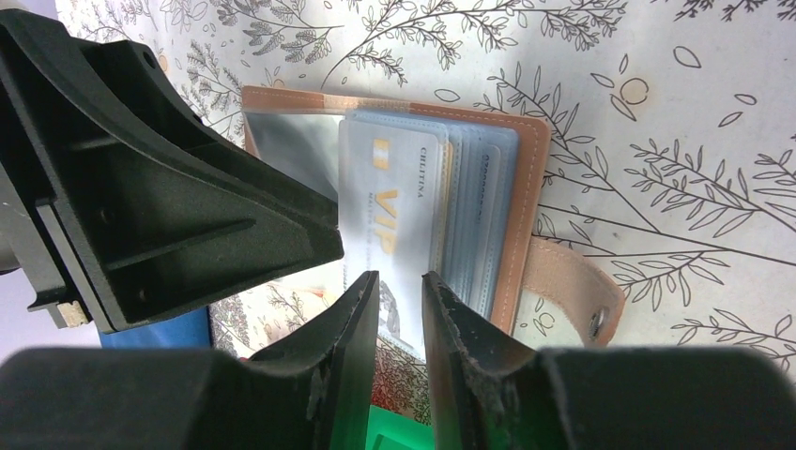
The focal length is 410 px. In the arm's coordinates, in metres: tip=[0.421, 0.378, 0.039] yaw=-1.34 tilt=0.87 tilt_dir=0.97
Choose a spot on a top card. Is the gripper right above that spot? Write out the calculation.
Top card: pixel (394, 206)
Spot straight below the gripper: (415, 271)
Offset right in the picture ≈ -0.009 m
Offset up in the picture ≈ 0.025 m
Picture right, in the arm's axes = (cos(yaw), sin(yaw)) = (cos(-1.34), sin(-1.34)) = (0.229, -0.973)
Picture up, in the arm's axes = (-sin(yaw), cos(yaw)) = (0.973, 0.229)
Move = offset right * picture right + offset up * picture up = -0.009 * (0.229, -0.973) + 0.025 * (0.973, 0.229) = (0.022, 0.014) m
New position = tip + move = (0.421, 0.378) + (0.022, 0.014) = (0.443, 0.392) m
Distance to move = sqrt(0.022^2 + 0.014^2) = 0.026 m
Lined up (within 0.02 m)? 0.026 >= 0.02, so no
